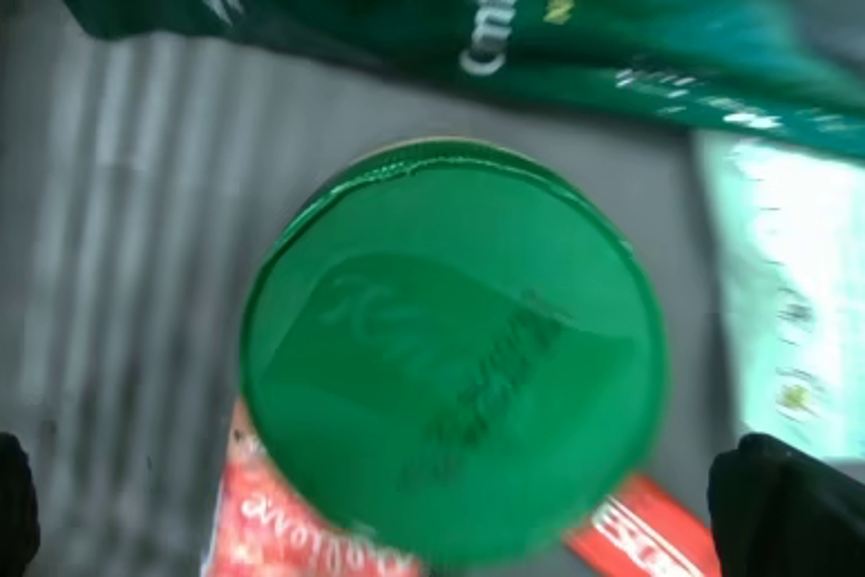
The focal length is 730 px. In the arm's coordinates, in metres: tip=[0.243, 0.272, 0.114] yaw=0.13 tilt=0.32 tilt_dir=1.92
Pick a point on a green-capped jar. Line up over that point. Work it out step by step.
Green-capped jar: pixel (454, 363)
Where the gripper would land: (385, 419)
Error right in the picture ≈ 0.010 m
Error up in the picture ≈ 0.010 m
Picture right, in the arm's axes = (cos(yaw), sin(yaw)) = (cos(0.13), sin(0.13)) = (0.992, 0.130)
Picture up, in the arm's axes = (-sin(yaw), cos(yaw)) = (-0.130, 0.992)
Move = error right × picture right + error up × picture up = 0.010 × (0.992, 0.130) + 0.010 × (-0.130, 0.992) = (0.009, 0.011) m
Goal = tip + move = (0.243, 0.272) + (0.009, 0.011) = (0.252, 0.283) m
Distance to move = √(0.009² + 0.011²) = 0.014 m
Lined up before the move (within 0.02 m)? 0.014 < 0.02, so yes
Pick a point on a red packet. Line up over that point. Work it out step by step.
Red packet: pixel (642, 540)
Where the gripper would land: (385, 419)
Error right in the picture ≈ 0.064 m
Error up in the picture ≈ -0.064 m
Picture right, in the arm's axes = (cos(yaw), sin(yaw)) = (cos(0.13), sin(0.13)) = (0.992, 0.130)
Picture up, in the arm's axes = (-sin(yaw), cos(yaw)) = (-0.130, 0.992)
Move = error right × picture right + error up × picture up = 0.064 × (0.992, 0.130) + (-0.064) × (-0.130, 0.992) = (0.072, -0.055) m
Goal = tip + move = (0.243, 0.272) + (0.072, -0.055) = (0.315, 0.217) m
Distance to move = √(0.072² + (-0.055)²) = 0.091 m
Lined up before the move (within 0.02 m)? 0.091 ≥ 0.02, so no
